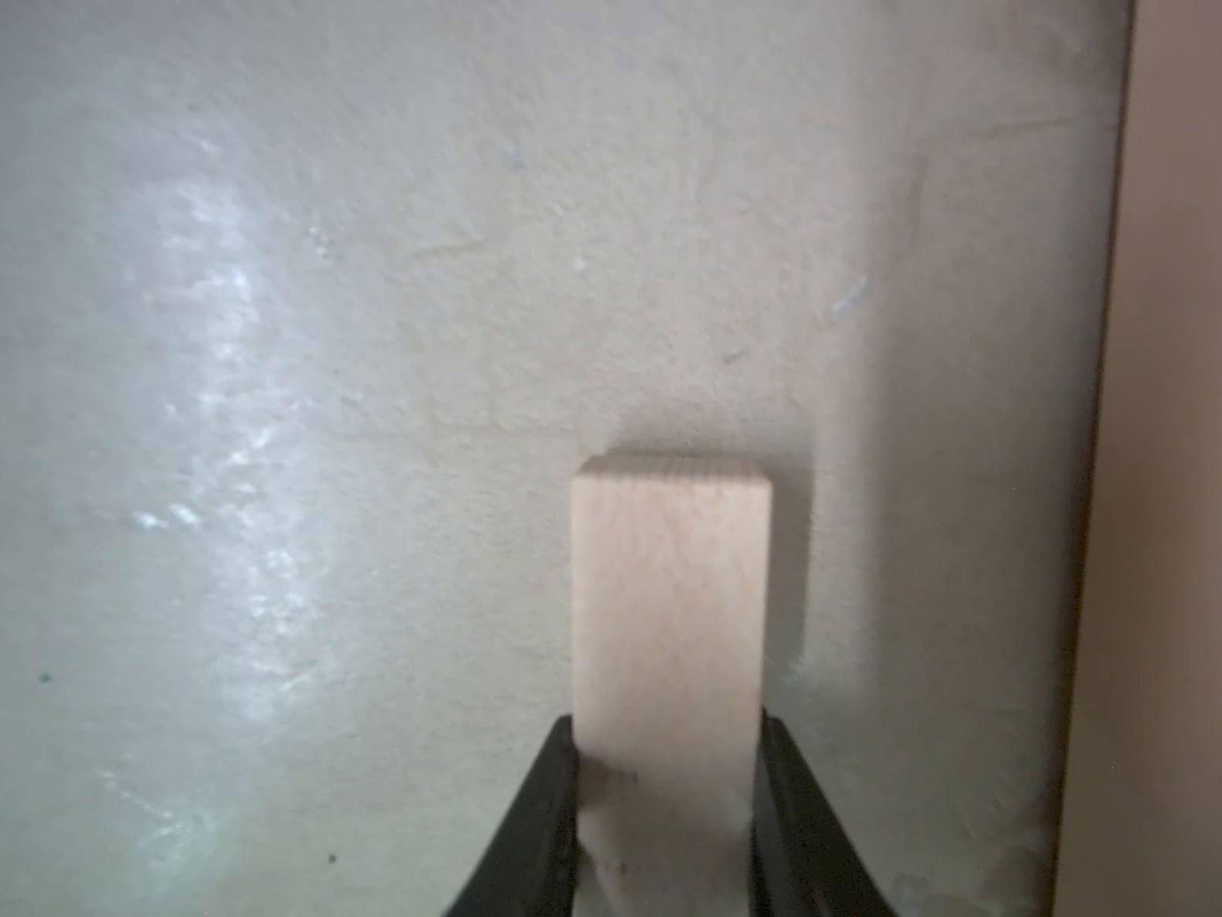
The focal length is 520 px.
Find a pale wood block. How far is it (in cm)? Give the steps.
Pixel: (694, 623)
Endpoints: (573, 692), (760, 692)
Size in pixels = 760 - 573 = 187 px
Physical size: about 2.9 cm
Depth = focal length * physical size / size in pixels = 520 * 2.9 / 187 = 8.1 cm
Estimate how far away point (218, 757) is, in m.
0.093
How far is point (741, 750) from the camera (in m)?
0.082
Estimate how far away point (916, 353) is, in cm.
10.1
